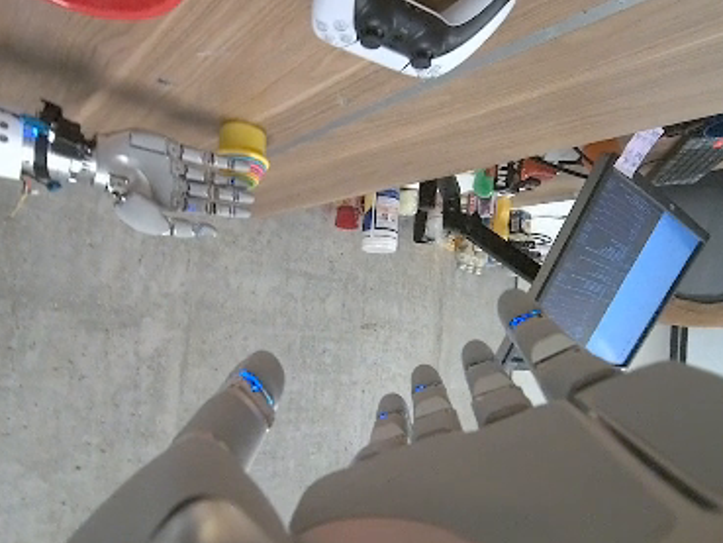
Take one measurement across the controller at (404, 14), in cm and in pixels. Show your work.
True span ≈ 14.9 cm
Edge pixels: (314, 0), (494, 29)
Span in pixels = sqrt((494 - 314)^2 + (29 - 0)^2) = 182 px
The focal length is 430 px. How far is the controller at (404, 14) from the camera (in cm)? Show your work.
Distance = focal length * true span / span in pixels = 430 * 14.9 / 182 = 35.2 cm
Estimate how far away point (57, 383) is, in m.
0.921
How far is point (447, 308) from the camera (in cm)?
196.9
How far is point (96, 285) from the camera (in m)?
0.969
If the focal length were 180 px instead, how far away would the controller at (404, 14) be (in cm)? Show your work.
Distance = focal length * true span / span in pixels = 180 * 14.9 / 182 = 14.7 cm
